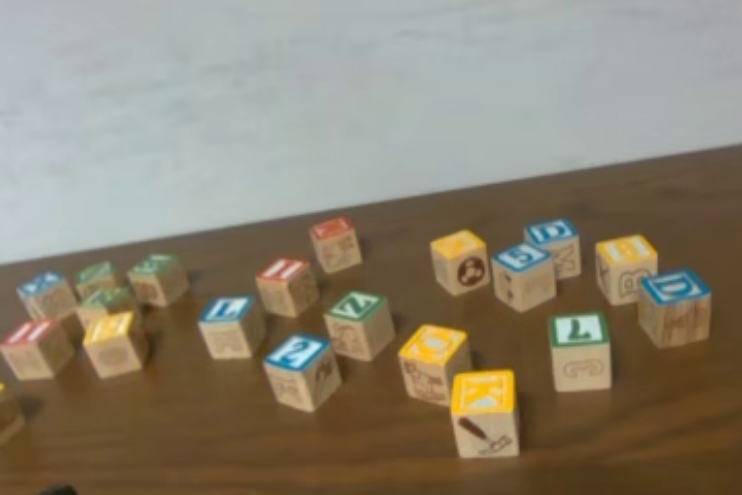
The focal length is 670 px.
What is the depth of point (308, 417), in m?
0.382
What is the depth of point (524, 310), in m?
0.433
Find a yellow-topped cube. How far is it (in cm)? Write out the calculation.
Pixel: (435, 351)
Edges: (411, 395), (452, 331)
Span in pixels = √((452 − 411)² + (395 − 331)²) = 76 px
Actual span ≈ 4.3 cm
Depth = focal length × actual span / span in pixels = 670 × 4.3 / 76 = 37.9 cm
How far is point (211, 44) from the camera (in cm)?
55.5
